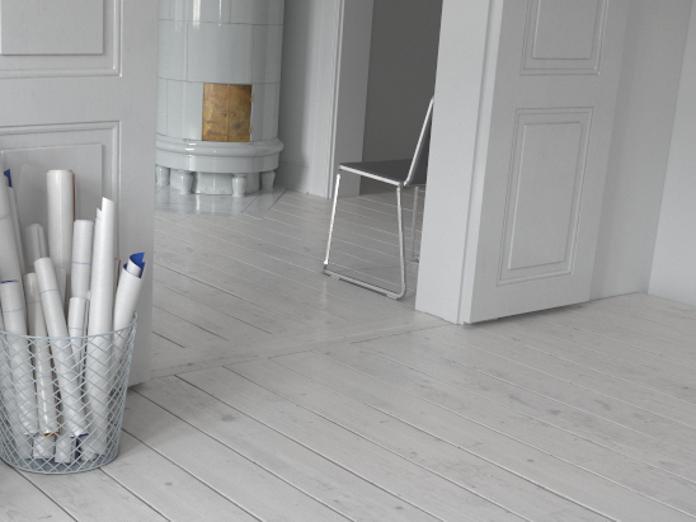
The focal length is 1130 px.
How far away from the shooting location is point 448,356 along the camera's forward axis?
372 centimetres

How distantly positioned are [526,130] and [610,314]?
850mm

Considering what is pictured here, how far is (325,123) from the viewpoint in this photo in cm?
646

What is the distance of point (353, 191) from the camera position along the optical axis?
6.62 m

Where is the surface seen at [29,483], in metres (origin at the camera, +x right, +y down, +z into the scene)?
(-0.73, 0.51, 2.52)

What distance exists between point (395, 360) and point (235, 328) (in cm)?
59

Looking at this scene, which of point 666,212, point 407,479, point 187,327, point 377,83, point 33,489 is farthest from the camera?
point 377,83

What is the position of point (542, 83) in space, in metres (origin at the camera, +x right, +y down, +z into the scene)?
(0.67, -0.61, 4.01)

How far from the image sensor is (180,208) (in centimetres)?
592

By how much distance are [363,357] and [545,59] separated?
4.06 ft

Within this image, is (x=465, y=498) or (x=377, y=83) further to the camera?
(x=377, y=83)

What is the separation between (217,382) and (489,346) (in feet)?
3.40

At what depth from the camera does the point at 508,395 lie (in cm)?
339

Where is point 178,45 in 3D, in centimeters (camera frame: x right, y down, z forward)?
(-93, -117, 616)

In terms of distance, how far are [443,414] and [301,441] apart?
0.48 m

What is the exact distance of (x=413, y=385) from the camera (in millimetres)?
3408

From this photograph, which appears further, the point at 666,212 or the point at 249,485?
the point at 666,212

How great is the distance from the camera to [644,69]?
4475 millimetres

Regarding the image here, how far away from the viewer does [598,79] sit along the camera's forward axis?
166 inches

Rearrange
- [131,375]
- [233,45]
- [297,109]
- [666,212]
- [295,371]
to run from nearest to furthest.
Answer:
1. [131,375]
2. [295,371]
3. [666,212]
4. [233,45]
5. [297,109]

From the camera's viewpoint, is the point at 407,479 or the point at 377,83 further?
the point at 377,83

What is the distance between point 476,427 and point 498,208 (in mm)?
1113

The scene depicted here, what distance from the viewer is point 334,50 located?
6.35 meters
